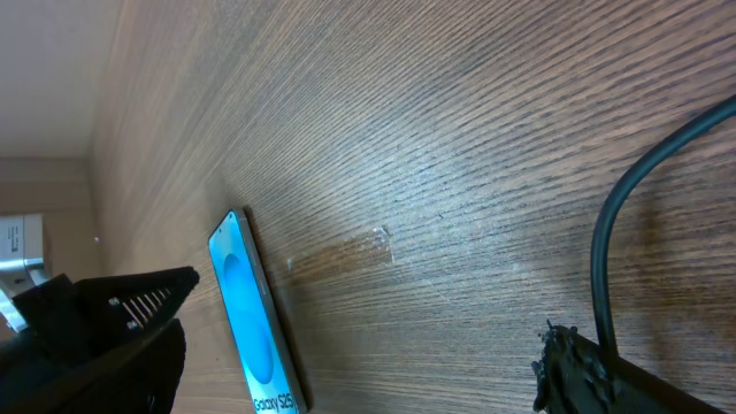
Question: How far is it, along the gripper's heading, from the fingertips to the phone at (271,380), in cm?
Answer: The phone at (271,380) is 10.1 cm ahead.

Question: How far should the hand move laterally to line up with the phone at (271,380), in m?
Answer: Around 0.061 m to the left.

